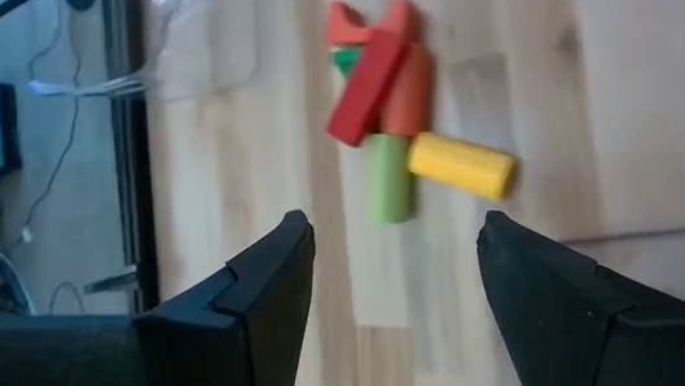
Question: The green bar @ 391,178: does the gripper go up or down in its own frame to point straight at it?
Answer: down

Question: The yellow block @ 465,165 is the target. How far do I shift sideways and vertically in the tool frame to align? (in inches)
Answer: 2.2 to the right and 1.4 down

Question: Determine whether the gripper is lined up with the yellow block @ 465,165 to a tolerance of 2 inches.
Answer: No

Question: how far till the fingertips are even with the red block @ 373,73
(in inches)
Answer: 6.9

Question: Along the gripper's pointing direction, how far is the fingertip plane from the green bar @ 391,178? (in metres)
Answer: 0.164

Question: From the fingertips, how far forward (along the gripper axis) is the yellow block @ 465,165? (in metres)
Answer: 0.145

